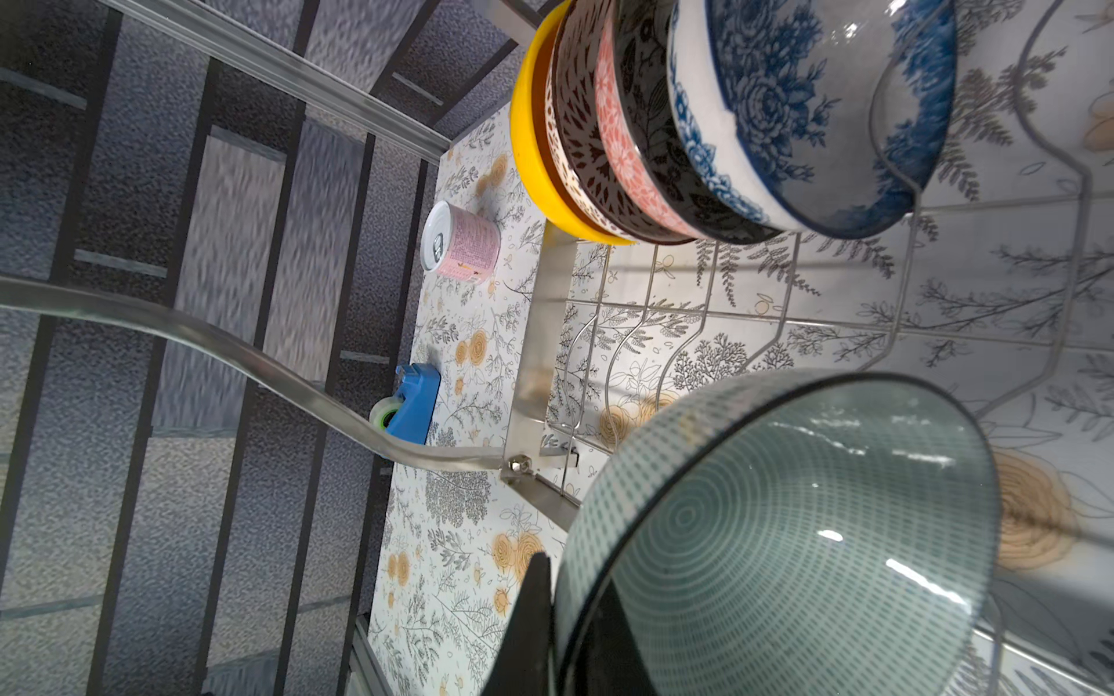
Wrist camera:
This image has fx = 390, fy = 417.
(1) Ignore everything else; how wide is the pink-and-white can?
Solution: 0.09 m
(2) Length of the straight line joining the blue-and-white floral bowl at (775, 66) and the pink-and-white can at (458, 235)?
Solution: 0.32 m
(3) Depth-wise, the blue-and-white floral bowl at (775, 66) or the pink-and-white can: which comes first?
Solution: The blue-and-white floral bowl
